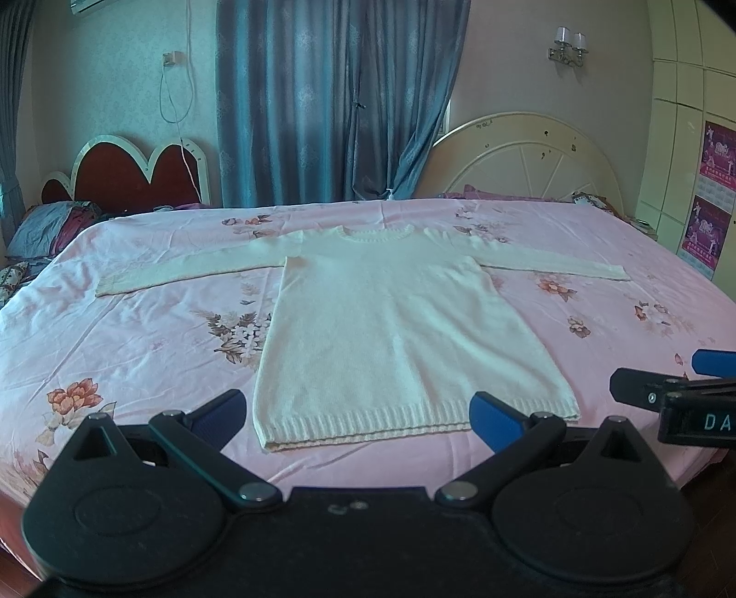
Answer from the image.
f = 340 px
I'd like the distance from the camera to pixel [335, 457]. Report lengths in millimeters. It's about 286mm away.
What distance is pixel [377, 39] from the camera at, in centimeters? Somewhere near 144.7cm.
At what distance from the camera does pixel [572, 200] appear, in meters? The camera is 2.053m from pixel [572, 200].
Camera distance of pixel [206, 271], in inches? I'd say 23.0in.
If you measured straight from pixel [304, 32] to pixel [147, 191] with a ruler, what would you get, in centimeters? My estimate is 131.2cm.
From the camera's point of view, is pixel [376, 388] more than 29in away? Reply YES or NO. NO
